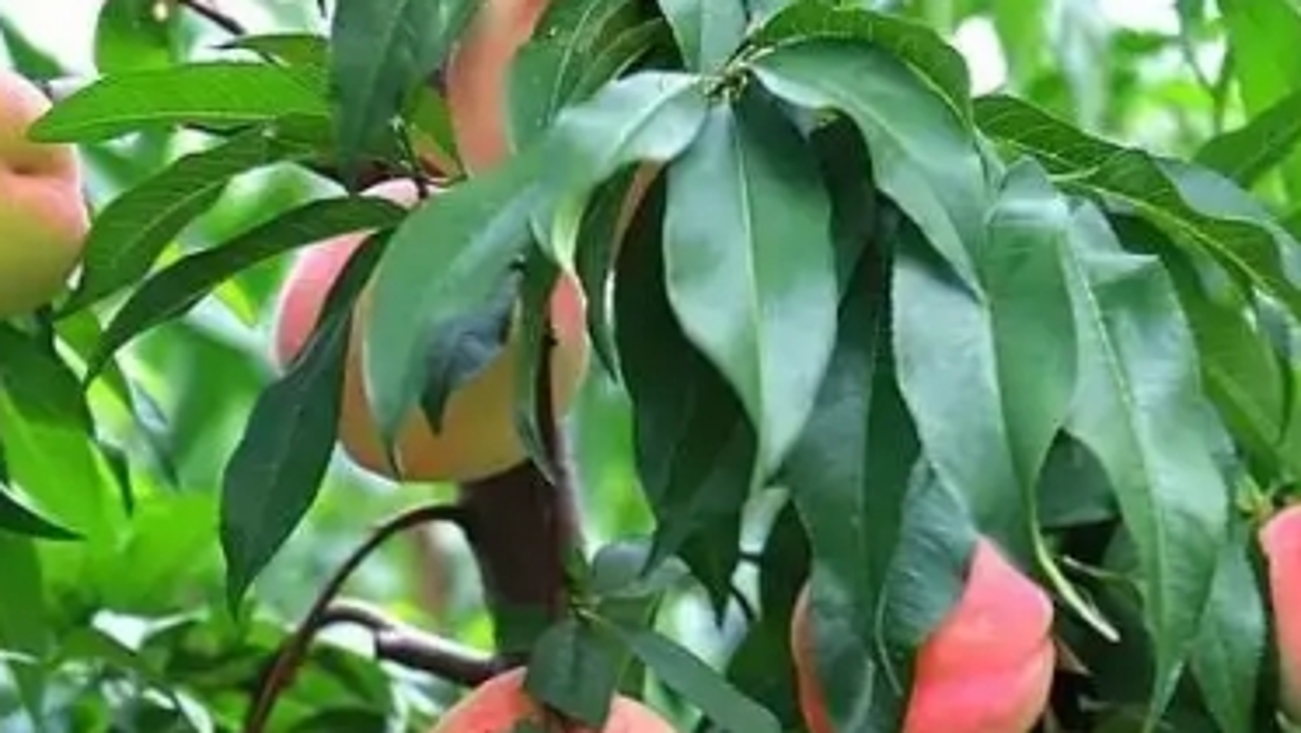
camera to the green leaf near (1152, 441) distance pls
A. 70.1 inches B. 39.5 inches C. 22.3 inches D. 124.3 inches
B
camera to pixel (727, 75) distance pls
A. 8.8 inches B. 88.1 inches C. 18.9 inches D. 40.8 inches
D
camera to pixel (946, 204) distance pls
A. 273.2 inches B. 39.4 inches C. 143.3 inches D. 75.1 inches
B
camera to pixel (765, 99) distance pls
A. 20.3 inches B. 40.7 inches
B
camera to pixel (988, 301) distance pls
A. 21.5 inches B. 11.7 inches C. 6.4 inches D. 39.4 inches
D
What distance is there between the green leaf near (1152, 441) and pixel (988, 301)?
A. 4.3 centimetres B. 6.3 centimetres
A
